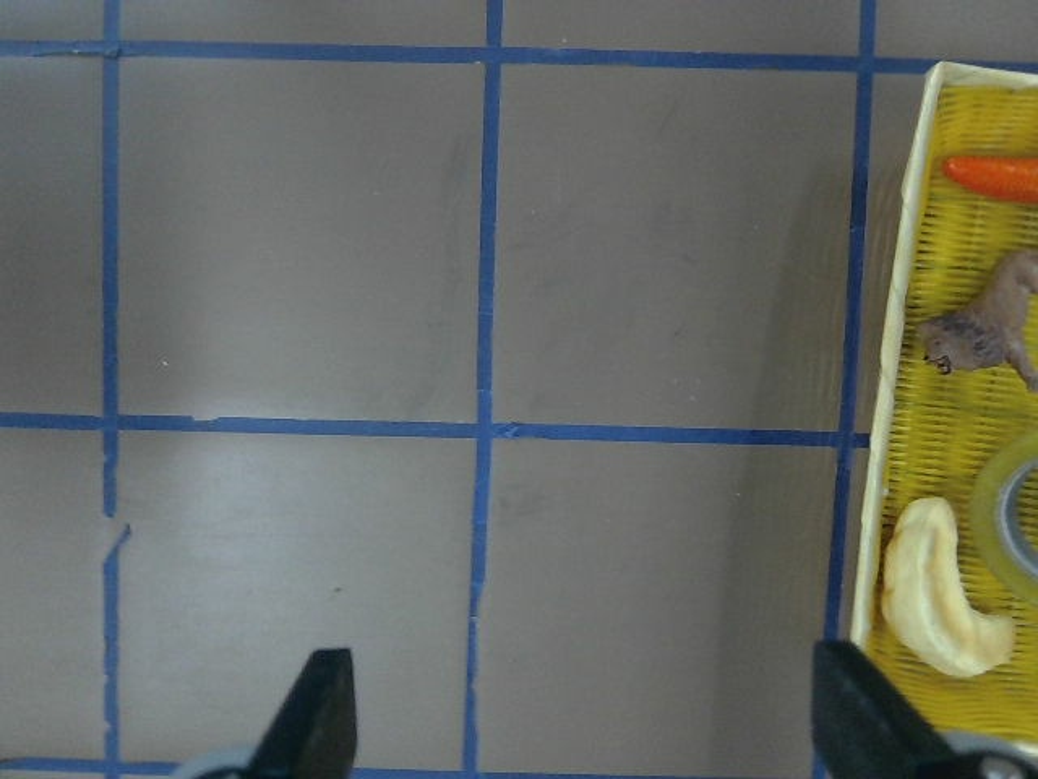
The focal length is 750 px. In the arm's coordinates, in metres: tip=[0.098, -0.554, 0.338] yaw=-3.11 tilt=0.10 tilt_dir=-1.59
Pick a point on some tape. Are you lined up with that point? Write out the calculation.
Tape: pixel (1003, 544)
Spot straight below the gripper: (543, 479)
Offset right in the image ≈ 0.283 m
Offset up in the image ≈ -0.042 m
Image right, in the arm's axes = (cos(yaw), sin(yaw)) = (cos(-3.11), sin(-3.11)) = (-1.000, -0.032)
Image up, in the arm's axes = (-sin(yaw), cos(yaw)) = (0.032, -1.000)
Move = offset right × image right + offset up × image up = 0.283 × (-1.000, -0.032) + (-0.042) × (0.032, -1.000) = (-0.284, 0.033) m
New position = tip + move = (0.098, -0.554) + (-0.284, 0.033) = (-0.186, -0.521) m
Length of the move = √((-0.284)² + 0.033²) = 0.286 m
Lined up (within 0.02 m)? 0.286 ≥ 0.02, so no
